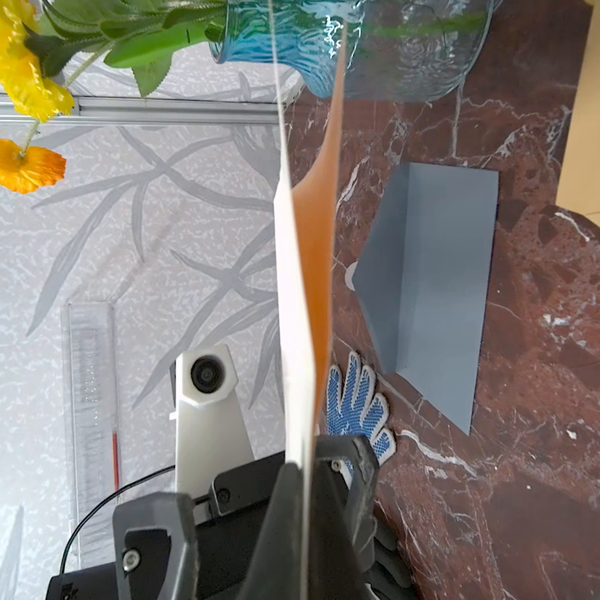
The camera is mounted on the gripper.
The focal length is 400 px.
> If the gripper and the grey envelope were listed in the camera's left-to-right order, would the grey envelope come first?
No
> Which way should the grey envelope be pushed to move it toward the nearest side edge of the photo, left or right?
Right
